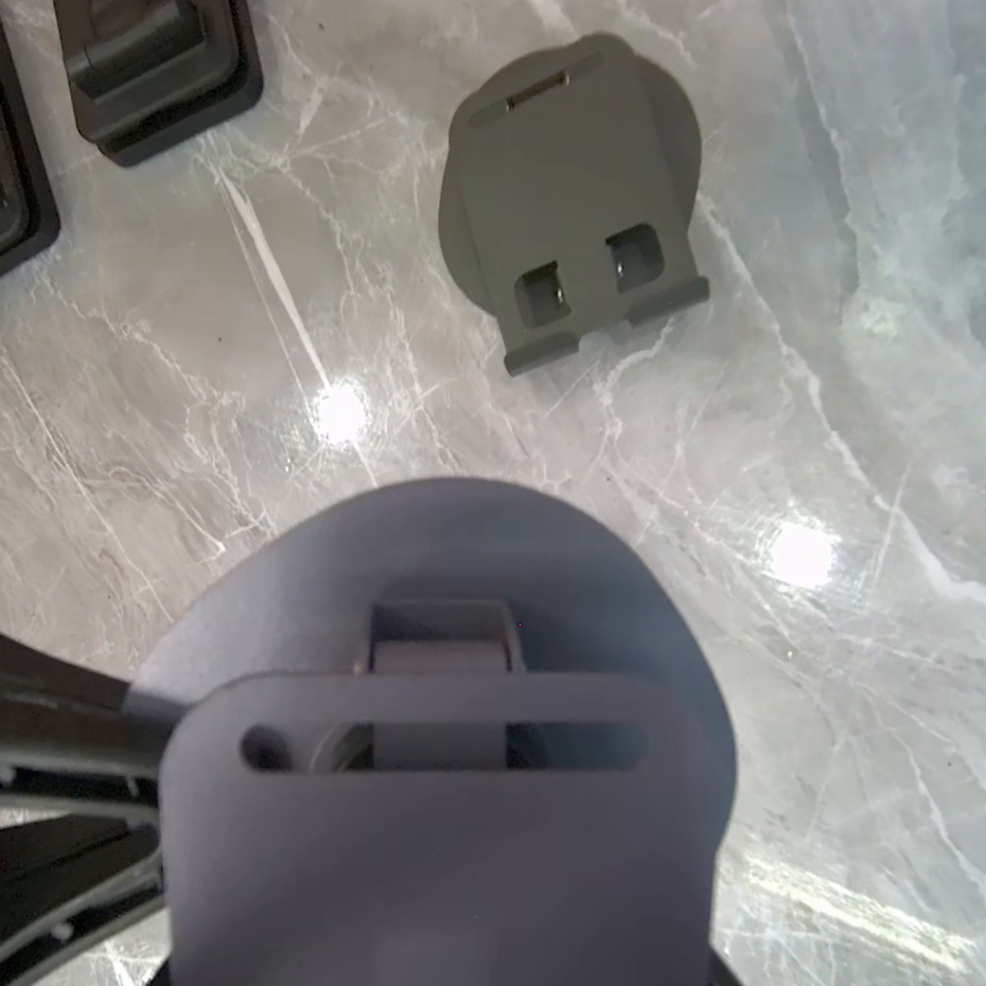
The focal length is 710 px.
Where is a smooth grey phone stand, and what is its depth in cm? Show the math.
Location: (569, 183)
Opposite edges: (519, 59), (622, 320)
Size in pixels = √((622 − 519)² + (320 − 59)²) = 281 px
Physical size ≈ 8.4 cm
Depth = focal length × physical size / size in pixels = 710 × 8.4 / 281 = 21.2 cm
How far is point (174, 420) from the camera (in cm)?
28.3
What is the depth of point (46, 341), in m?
0.30
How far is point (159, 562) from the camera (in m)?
0.29
